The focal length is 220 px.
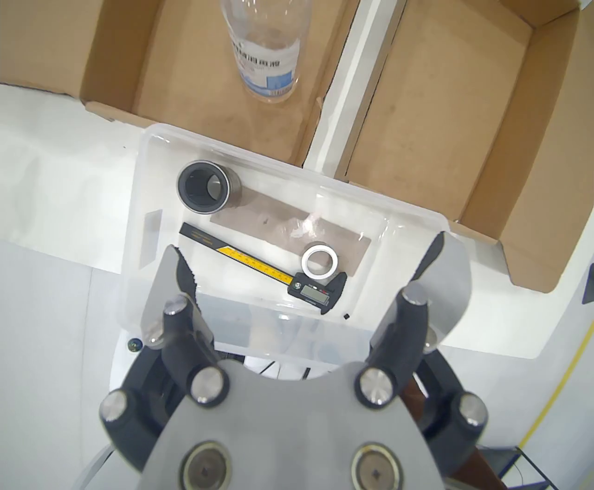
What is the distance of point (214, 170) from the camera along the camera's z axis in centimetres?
21.0

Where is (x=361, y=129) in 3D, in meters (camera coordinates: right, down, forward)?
(0.083, -0.136, 0.278)

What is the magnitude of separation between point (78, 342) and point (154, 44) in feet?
4.62

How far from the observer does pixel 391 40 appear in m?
0.26

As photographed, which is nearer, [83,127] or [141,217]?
[141,217]

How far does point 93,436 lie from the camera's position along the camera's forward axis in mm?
1164

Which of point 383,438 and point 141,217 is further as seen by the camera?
point 141,217

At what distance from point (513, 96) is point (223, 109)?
391 mm

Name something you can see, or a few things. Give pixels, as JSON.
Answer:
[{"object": "ring", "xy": [306, 262]}]

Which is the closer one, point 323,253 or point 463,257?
point 463,257

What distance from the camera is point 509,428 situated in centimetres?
156.8

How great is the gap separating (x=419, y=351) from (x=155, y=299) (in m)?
0.10

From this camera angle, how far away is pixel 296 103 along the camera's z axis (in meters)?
0.26

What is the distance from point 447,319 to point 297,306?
263mm

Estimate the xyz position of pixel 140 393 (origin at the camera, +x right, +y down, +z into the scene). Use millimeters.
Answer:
(-52, 52, 70)

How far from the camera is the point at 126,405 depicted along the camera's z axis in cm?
6.4

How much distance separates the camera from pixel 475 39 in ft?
0.86

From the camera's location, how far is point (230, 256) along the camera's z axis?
11.48 inches
